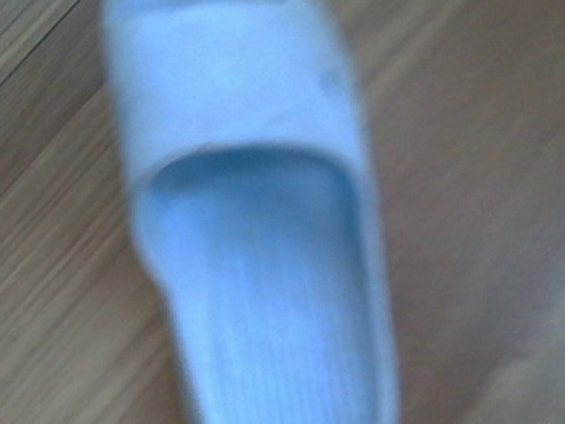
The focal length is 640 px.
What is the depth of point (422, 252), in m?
0.267
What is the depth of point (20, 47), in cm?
28.3
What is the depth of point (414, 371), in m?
0.257
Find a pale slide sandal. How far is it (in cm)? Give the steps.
Pixel: (249, 177)
Edges: (131, 236), (376, 200)
Size in pixels = √((376 - 131)² + (236 - 200)²) = 248 px
True size ≈ 9.5 cm
Depth = focal length · true size / size in pixels = 640 · 9.5 / 248 = 24.5 cm
